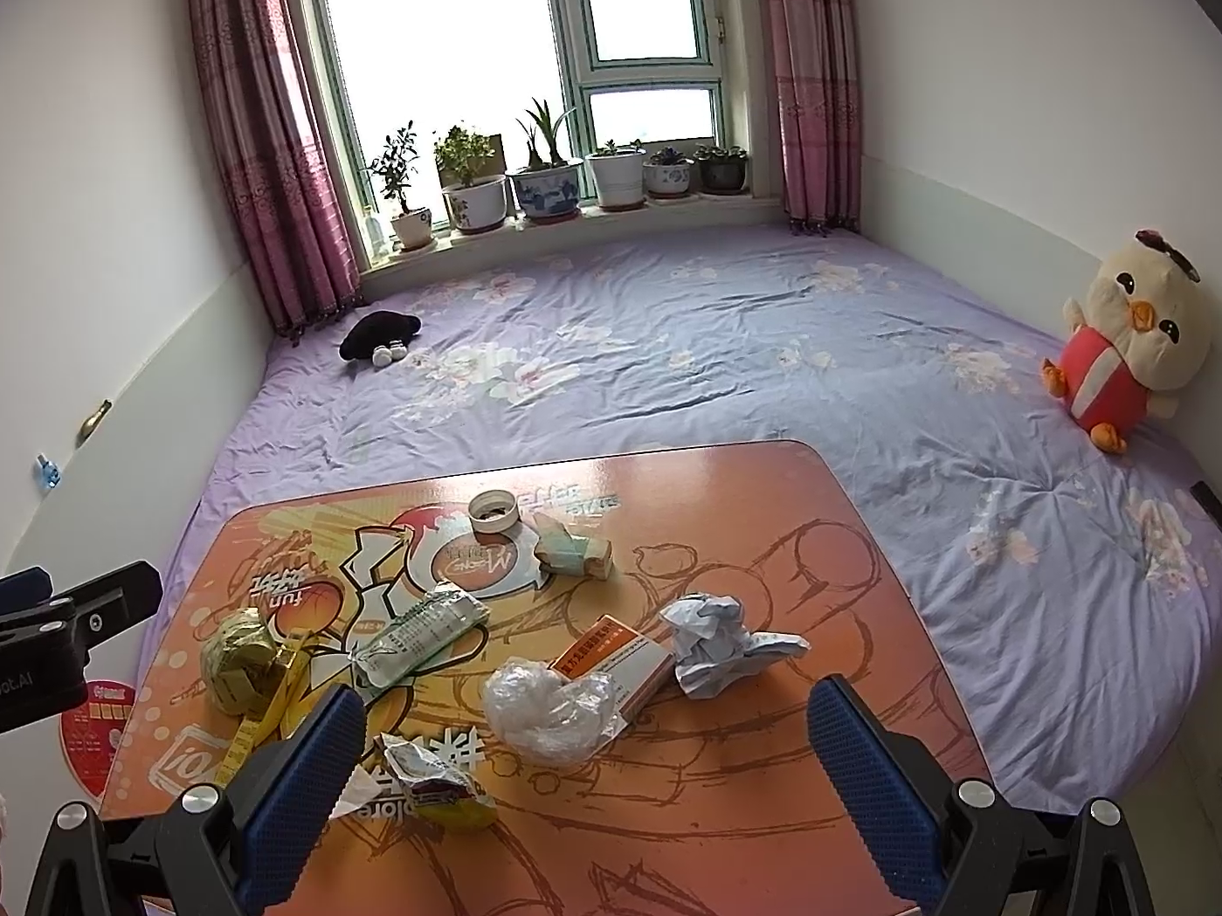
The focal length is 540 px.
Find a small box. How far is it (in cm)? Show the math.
Position in the image: (613, 649)
Endpoints: (581, 637), (655, 692)
Span in the image = √((655 - 581)² + (692 - 637)²) = 92 px
True span ≈ 5.1 cm
Depth = focal length × true span / span in the image = 540 × 5.1 / 92 = 29.9 cm
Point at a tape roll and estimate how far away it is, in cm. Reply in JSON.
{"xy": [492, 511], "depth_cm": 41.2}
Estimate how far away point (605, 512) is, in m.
0.403
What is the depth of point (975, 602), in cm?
56.6
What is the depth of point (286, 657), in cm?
30.8
